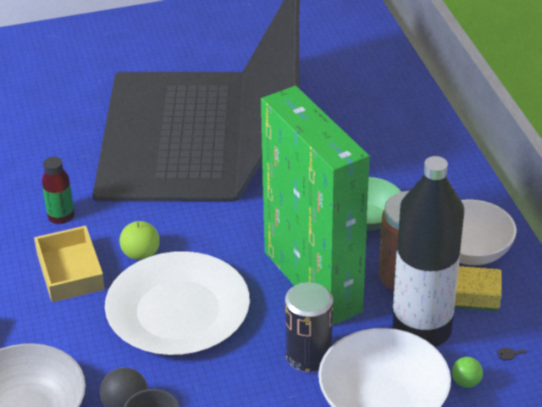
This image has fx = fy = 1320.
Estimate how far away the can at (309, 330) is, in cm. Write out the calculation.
Actual span ~ 13.2 cm
Opposite edges: (309, 282), (309, 371)
Apparent span = 371 - 282 = 89 px
Distance = focal length * actual span / apparent span = 1320 * 13.2 / 89 = 195.8 cm
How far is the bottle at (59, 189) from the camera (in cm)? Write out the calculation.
Actual span ~ 4.4 cm
Opposite edges: (43, 192), (70, 188)
Apparent span = sqrt((70 - 43)**2 + (192 - 188)**2) = 27 px
Distance = focal length * actual span / apparent span = 1320 * 4.4 / 27 = 215.1 cm
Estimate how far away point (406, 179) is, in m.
2.21
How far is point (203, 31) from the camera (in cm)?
255.1
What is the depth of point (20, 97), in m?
2.40
